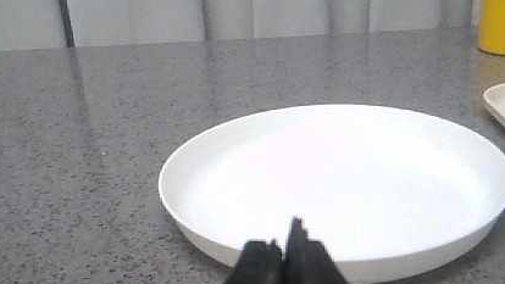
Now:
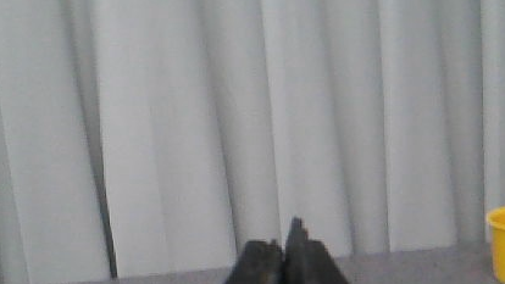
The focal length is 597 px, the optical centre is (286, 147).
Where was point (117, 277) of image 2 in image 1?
[74, 45]
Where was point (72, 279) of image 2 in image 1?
[24, 45]
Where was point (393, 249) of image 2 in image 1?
[373, 28]
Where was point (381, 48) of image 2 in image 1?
out of view
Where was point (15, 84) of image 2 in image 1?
out of view
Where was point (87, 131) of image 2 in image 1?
out of view
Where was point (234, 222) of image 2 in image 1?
out of view
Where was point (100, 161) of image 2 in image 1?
out of view
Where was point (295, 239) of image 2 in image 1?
on the gripper
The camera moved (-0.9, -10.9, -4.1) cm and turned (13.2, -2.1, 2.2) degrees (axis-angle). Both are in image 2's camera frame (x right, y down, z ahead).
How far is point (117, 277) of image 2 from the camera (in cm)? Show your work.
Match in image 1: (74, 45)
Lens distortion: small
With the camera's turn undone = (74, 45) rotated by (-13.2, 2.1, -2.2) degrees = (100, 192)
Shift in y = 192 − 277 = -85 px
Pixels from centre = 192 − 147 = 45 px
Depth = (focal length × move down − pixels from centre × move ahead) / shift = (597 × (-10.9) − 45 × (-4.1)) / (-85) = (-6507.3 − (-184.5)) / (-85) = -6322.8 / (-85) = 74.4 cm
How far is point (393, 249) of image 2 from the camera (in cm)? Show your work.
Match in image 1: (373, 28)
Lens distortion: small
With the camera's turn undone = (373, 28) rotated by (-13.2, 2.1, -2.2) degrees = (392, 163)
Shift in y = 163 − 249 = -86 px
Pixels from centre = 163 − 147 = 16 px
Depth = (focal length × move down − pixels from centre × move ahead) / shift = (597 × (-10.9) − 16 × (-4.1)) / (-86) = (-6507.3 − (-65.6)) / (-86) = -6441.7 / (-86) = 74.9 cm
